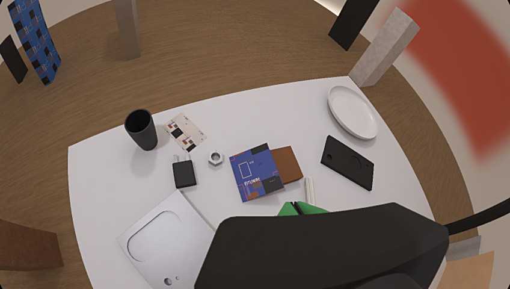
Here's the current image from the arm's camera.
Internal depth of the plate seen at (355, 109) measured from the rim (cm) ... 2.4
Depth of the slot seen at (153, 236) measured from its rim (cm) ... 0.5
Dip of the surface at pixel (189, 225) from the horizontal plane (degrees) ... 0
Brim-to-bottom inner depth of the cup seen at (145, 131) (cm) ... 6.8
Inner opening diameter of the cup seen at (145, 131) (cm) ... 4.7
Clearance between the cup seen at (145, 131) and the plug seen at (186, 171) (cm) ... 4.4
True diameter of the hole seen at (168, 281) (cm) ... 1.3
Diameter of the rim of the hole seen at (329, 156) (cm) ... 1.4
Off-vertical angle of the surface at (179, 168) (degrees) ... 90
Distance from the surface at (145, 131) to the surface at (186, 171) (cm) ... 9.8
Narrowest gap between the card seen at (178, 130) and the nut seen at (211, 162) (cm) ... 3.1
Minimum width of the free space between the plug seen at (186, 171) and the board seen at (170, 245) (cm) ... 0.4
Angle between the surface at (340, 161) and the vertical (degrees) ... 90
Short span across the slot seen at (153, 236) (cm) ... 4.6
